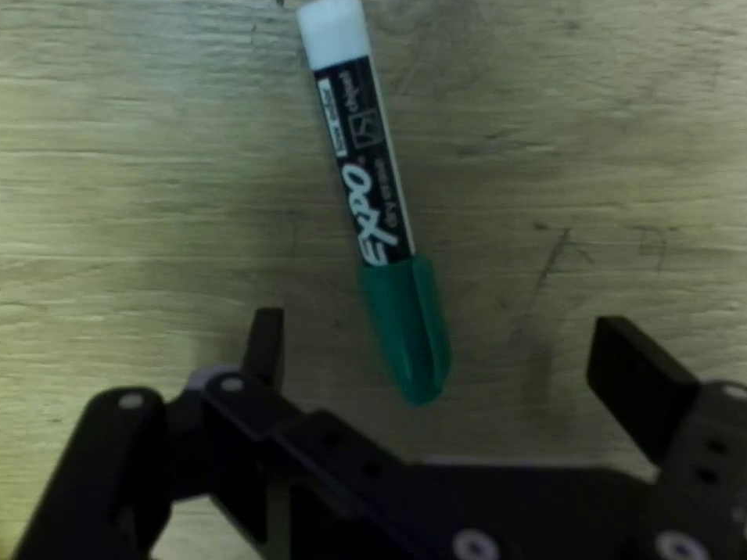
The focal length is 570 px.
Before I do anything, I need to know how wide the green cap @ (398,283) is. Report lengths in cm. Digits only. 2.3
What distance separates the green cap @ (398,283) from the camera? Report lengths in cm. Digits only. 18.4
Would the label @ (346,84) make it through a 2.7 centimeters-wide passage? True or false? true
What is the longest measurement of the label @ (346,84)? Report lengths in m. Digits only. 0.061
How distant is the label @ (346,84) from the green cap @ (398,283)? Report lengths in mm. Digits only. 63
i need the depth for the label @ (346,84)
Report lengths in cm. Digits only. 16.6
